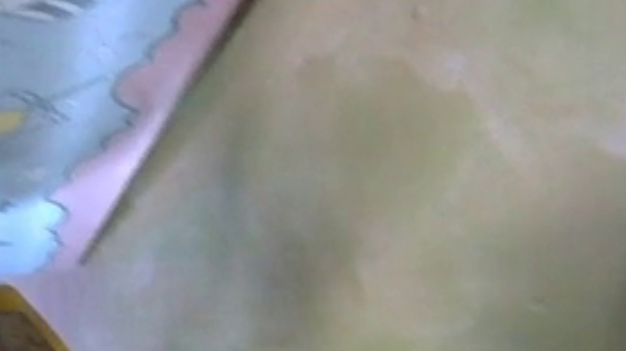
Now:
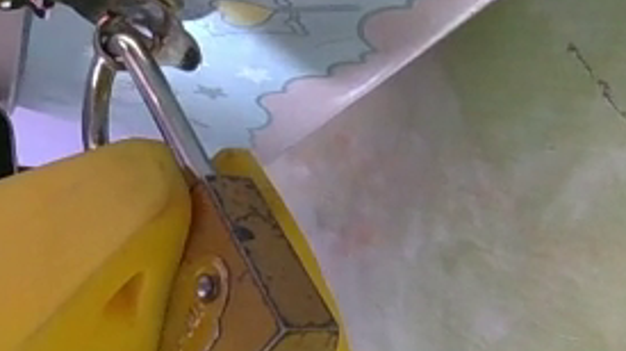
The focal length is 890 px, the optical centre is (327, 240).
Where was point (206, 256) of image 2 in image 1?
moved
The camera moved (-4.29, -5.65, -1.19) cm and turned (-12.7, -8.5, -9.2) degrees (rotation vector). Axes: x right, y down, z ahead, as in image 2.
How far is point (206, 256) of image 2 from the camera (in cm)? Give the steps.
Same point in image 1: it moved, so can't triangulate
Depth by eye ≈ 10.1 cm
